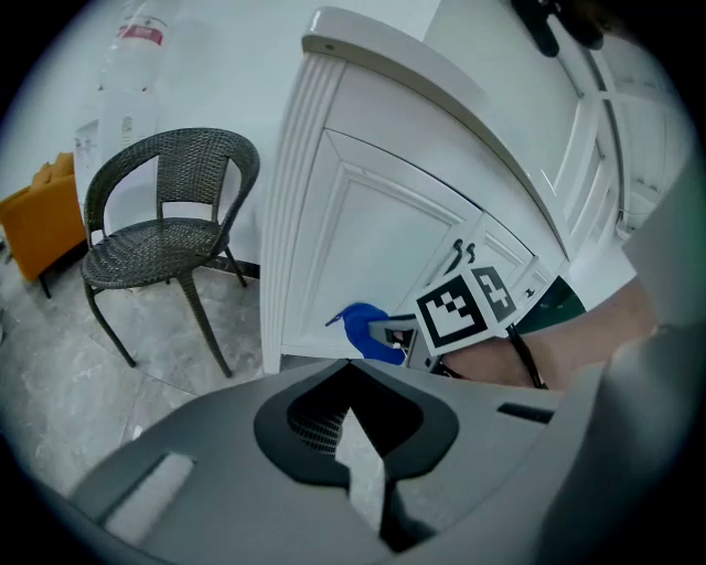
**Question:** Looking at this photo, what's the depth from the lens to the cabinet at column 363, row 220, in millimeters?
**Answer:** 241 mm.

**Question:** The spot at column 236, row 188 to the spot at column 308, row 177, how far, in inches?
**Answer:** 20.8 in.

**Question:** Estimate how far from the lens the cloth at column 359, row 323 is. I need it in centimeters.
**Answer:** 28.5 cm.

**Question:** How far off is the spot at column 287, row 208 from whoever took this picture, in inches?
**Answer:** 8.3 in.

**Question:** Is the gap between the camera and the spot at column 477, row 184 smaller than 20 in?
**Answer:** Yes.

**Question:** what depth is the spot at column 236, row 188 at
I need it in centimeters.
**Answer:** 50.1 cm.

